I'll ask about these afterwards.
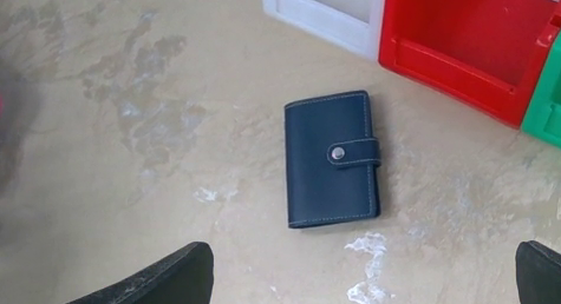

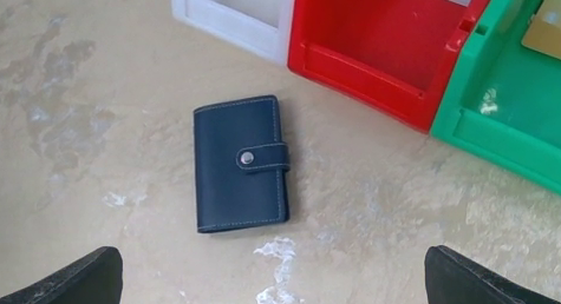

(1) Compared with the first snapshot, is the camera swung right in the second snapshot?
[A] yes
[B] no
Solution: [A]
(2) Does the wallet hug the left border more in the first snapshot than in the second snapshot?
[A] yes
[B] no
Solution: [B]
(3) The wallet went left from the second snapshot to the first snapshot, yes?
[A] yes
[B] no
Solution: [B]
